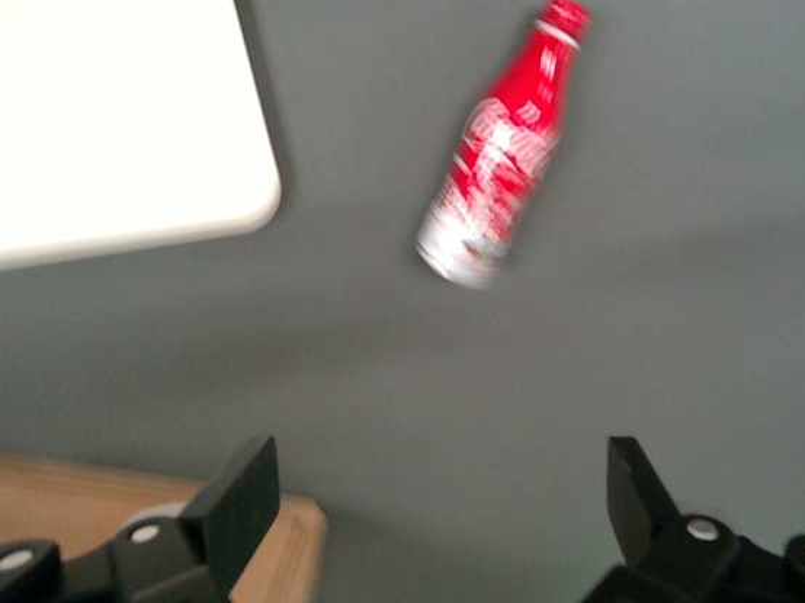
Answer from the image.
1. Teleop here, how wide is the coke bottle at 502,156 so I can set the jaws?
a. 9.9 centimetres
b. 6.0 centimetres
b
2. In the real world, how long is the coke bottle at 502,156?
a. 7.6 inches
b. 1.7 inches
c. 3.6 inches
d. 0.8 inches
a
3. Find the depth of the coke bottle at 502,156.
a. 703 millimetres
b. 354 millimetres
b
